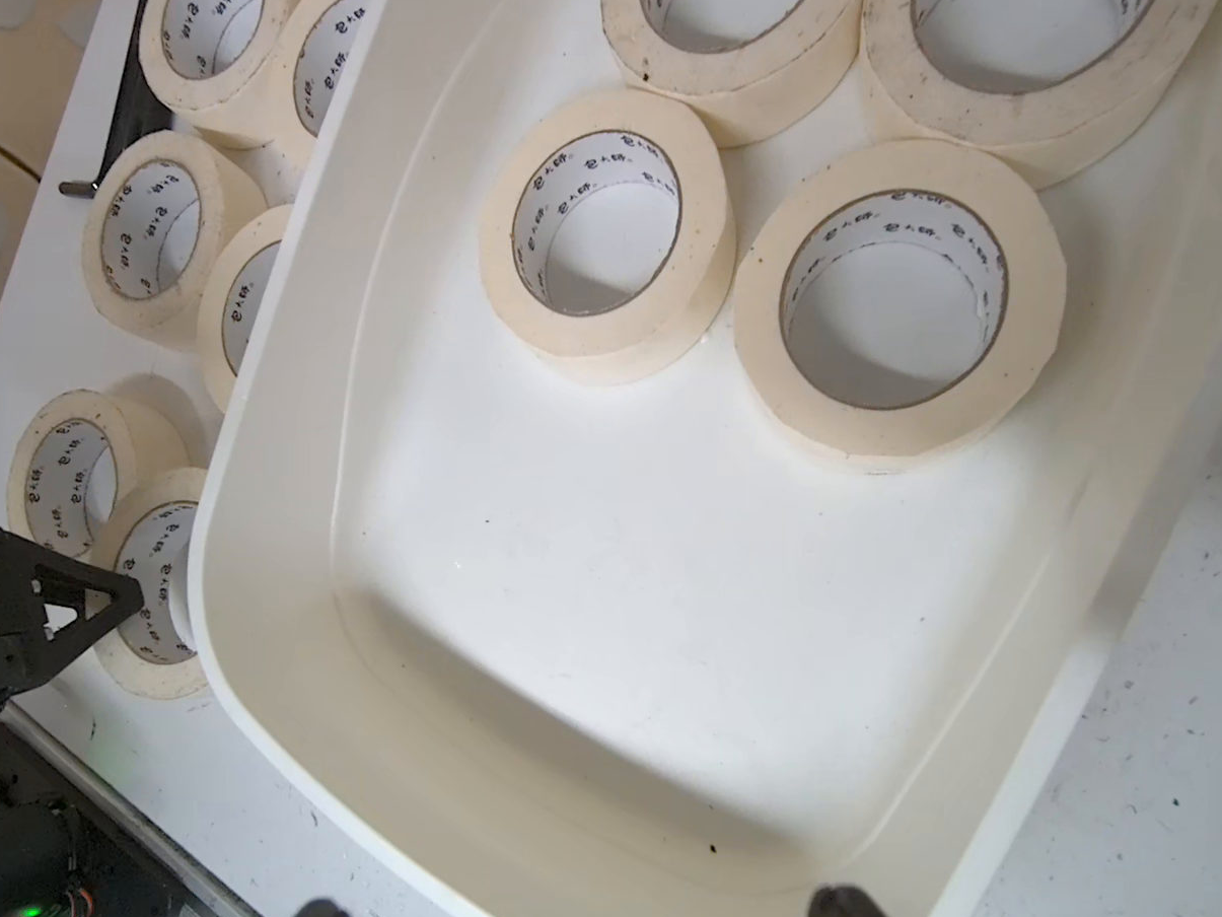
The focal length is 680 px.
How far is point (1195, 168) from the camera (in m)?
0.25
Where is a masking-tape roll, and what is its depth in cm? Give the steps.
Position in the image: (930, 195)
Opposite edges: (831, 164), (970, 440)
Size in pixels = sqrt((970 - 831)^2 + (440 - 164)^2) = 309 px
True size ≈ 11.6 cm
Depth = focal length * true size / size in pixels = 680 * 11.6 / 309 = 25.5 cm
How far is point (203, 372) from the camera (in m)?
0.39
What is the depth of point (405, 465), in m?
0.37
